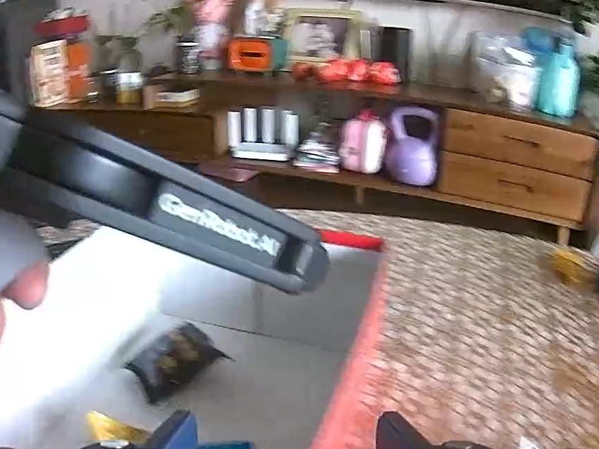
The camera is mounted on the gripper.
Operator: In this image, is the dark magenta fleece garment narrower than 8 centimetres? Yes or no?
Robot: not found
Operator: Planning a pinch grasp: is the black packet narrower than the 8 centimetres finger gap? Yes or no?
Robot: yes
